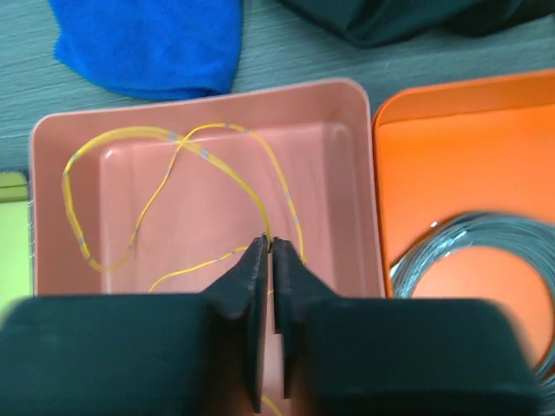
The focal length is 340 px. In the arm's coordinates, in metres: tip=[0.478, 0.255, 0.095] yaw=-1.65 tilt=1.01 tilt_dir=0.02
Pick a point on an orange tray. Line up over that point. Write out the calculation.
Orange tray: at (468, 156)
Where the gripper would land: (291, 249)
Error right in the image ≈ 0.111 m
Error up in the image ≈ 0.058 m
Image right, in the arm's axes = (cos(yaw), sin(yaw)) = (cos(-1.65), sin(-1.65)) = (-0.079, -0.997)
Image up, in the arm's axes = (-sin(yaw), cos(yaw)) = (0.997, -0.079)
Move = error right × image right + error up × image up = 0.111 × (-0.079, -0.997) + 0.058 × (0.997, -0.079) = (0.049, -0.115) m
Goal = tip + move = (0.478, 0.255) + (0.049, -0.115) = (0.527, 0.140) m
Distance to move = √(0.049² + (-0.115)²) = 0.125 m
Lined up already (within 0.02 m)? 0.125 ≥ 0.02, so no
